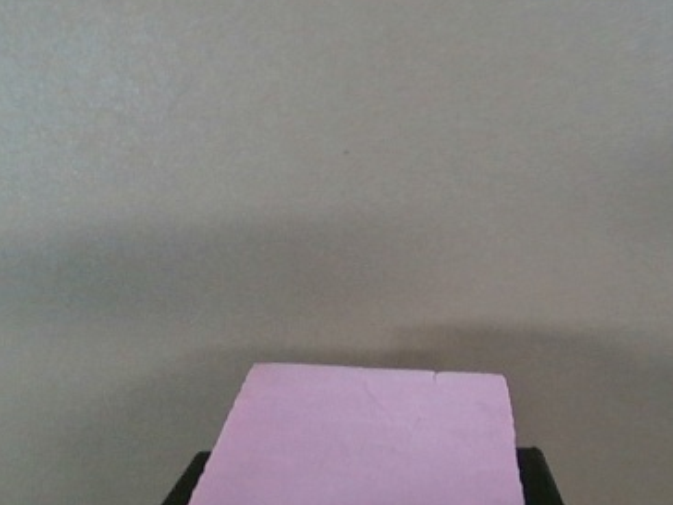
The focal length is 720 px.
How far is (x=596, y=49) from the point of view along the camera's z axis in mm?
204

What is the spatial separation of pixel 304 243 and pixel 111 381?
83 millimetres

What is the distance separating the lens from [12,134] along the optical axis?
0.243 metres

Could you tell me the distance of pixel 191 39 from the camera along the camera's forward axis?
0.226m

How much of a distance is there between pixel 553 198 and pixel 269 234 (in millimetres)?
90

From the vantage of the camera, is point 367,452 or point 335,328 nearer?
point 367,452

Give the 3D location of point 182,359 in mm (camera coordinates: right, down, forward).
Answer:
(-50, 35, 247)

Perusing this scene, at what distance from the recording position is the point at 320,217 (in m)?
0.228

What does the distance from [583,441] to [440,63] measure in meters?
0.128

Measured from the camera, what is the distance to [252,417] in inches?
6.23

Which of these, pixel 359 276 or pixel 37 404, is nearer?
pixel 359 276

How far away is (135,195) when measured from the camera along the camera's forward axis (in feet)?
0.784

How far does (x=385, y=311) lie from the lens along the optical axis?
23.0 centimetres

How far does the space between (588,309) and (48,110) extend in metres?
0.184

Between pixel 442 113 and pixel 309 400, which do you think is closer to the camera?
pixel 309 400

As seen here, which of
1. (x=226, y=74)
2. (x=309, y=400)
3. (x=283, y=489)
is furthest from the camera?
(x=226, y=74)

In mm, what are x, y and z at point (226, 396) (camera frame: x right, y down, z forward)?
(-36, 48, 246)

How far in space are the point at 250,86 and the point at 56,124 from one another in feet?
0.216

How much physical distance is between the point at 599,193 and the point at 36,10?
18.6 centimetres

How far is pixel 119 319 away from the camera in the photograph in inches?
9.77

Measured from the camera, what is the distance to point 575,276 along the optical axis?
21.7 cm

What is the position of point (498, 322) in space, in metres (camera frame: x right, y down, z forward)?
(0.051, 0.022, 0.224)

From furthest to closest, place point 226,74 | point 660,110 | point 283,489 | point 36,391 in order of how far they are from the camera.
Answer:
point 36,391 > point 226,74 > point 660,110 > point 283,489
